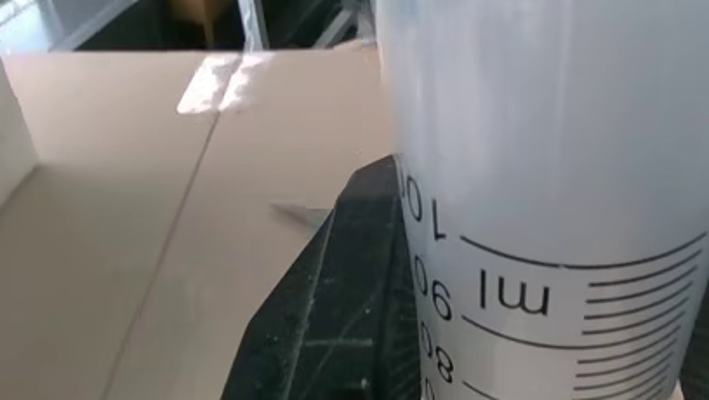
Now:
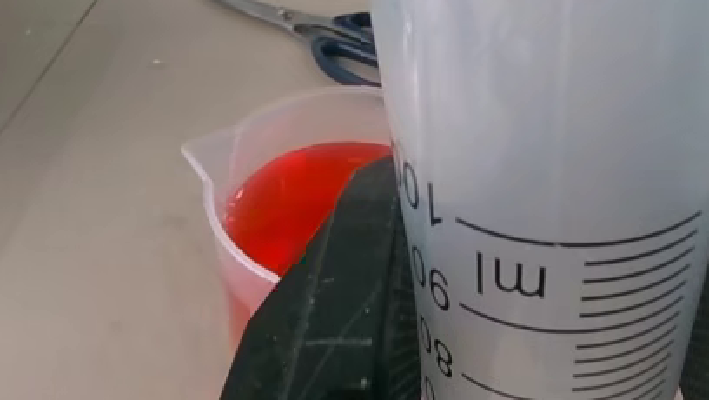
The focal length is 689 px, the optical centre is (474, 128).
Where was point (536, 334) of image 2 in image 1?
moved
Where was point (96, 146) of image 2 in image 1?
out of view
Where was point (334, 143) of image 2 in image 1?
out of view
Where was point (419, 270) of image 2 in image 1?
on the gripper
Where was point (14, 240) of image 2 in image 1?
out of view
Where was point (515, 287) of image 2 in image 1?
moved
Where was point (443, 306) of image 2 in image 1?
on the gripper
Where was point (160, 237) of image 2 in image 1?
out of view
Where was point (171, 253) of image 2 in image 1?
out of view
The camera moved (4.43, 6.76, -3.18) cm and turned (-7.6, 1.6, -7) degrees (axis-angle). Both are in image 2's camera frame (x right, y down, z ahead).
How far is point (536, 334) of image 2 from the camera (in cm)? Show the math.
Match in image 1: it moved, so can't triangulate
Estimated depth ~ 6.5 cm
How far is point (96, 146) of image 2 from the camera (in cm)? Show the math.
Match in image 1: out of view, so can't triangulate
Estimated depth ~ 32.8 cm
